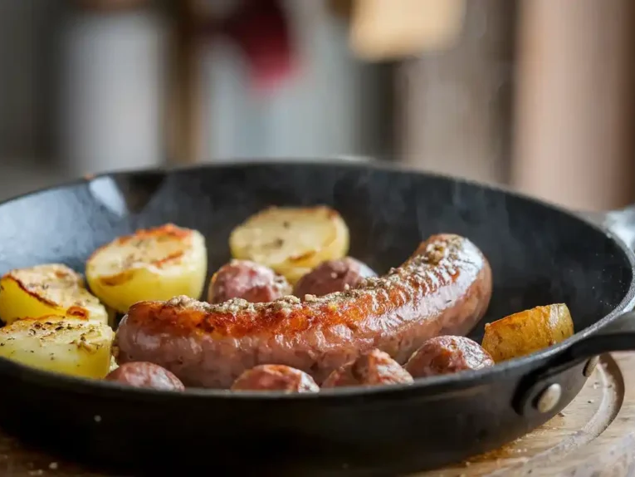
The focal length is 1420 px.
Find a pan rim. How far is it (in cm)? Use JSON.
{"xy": [352, 392], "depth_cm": 42.5}
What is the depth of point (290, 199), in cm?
67.5
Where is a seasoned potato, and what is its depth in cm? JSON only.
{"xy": [56, 344], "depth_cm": 50.4}
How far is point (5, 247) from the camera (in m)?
0.597
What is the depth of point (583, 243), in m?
0.569
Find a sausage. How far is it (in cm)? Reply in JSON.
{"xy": [315, 322], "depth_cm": 49.3}
